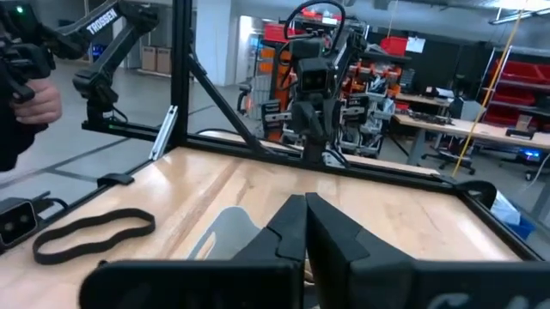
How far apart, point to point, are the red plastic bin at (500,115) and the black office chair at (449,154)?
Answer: 82.4 cm.
